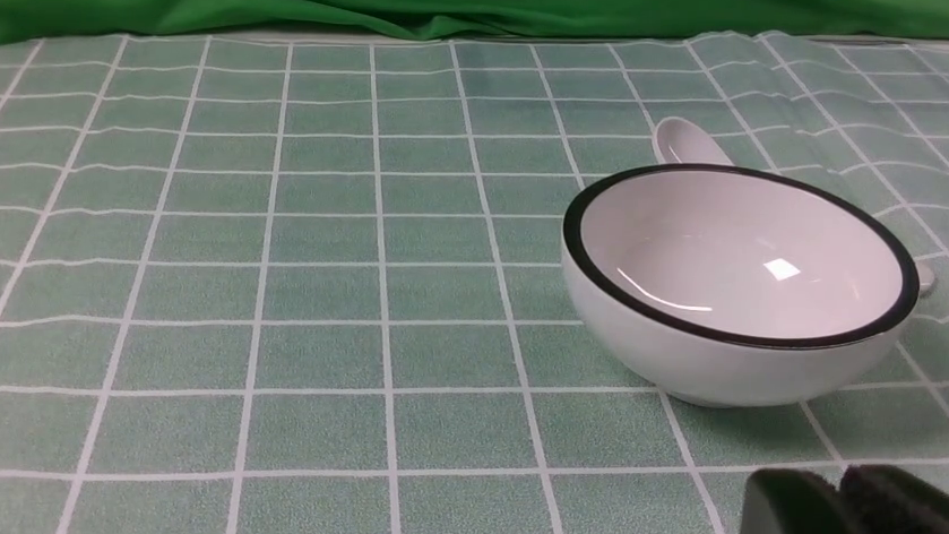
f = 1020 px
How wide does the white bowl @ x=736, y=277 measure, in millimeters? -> Roughly 112 mm
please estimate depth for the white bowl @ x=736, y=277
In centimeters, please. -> Roughly 36.8 cm
